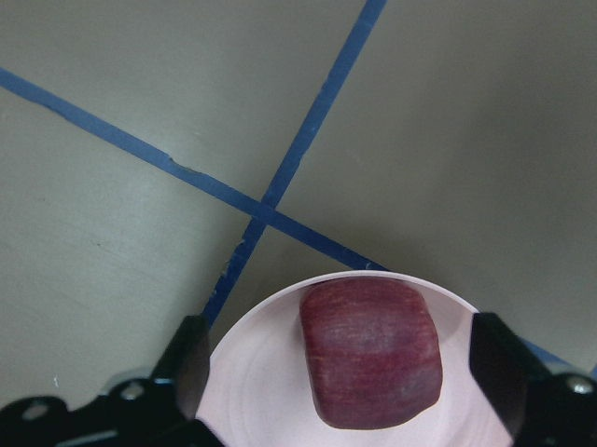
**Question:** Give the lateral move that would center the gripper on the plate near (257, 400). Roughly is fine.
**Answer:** Left by 4 cm.

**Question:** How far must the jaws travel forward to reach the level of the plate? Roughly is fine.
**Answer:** 9 cm.

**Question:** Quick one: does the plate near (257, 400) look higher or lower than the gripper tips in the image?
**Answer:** Lower.

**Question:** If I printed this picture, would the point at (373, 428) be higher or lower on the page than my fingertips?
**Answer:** Lower.

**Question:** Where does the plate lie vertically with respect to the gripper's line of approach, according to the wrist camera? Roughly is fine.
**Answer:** Down by 10 cm.

